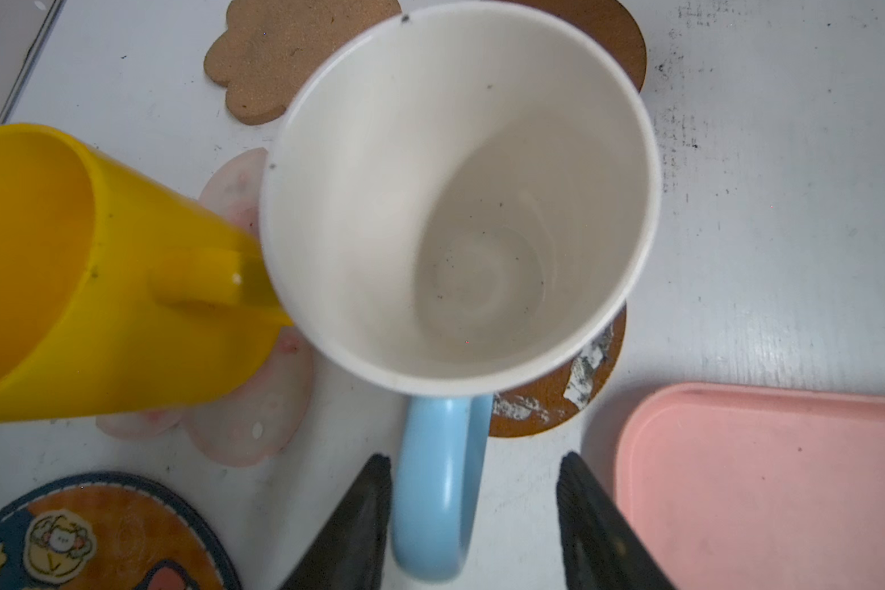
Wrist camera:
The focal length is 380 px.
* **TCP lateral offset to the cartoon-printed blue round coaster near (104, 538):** 16.8 cm to the left
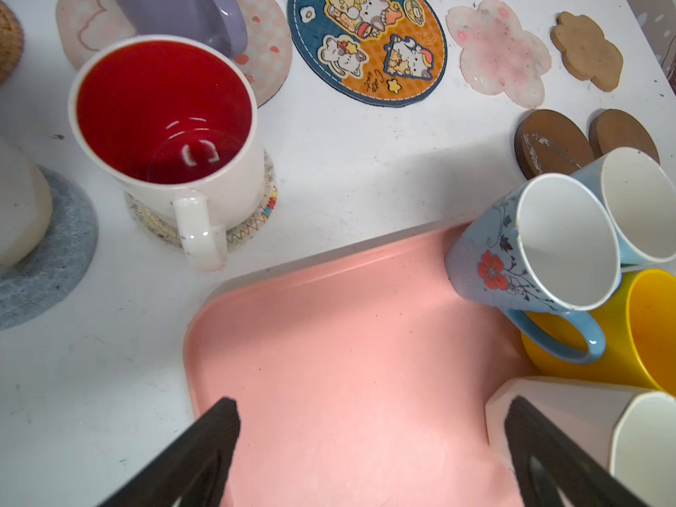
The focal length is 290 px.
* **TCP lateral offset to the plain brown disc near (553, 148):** 21.5 cm to the right
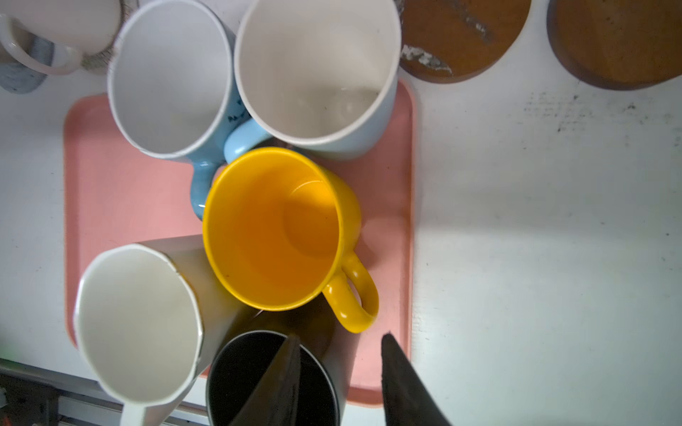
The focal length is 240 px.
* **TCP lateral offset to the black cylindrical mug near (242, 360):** 6.1 cm to the left
